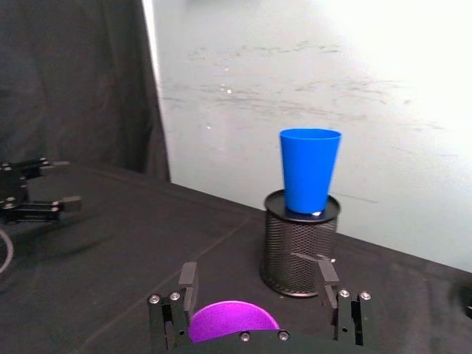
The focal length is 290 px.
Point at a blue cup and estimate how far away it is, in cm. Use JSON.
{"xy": [308, 147], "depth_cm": 28.0}
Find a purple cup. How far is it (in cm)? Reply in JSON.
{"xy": [225, 317], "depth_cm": 20.8}
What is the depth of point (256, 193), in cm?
89.2
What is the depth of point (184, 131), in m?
1.011
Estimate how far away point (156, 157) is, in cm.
106.7
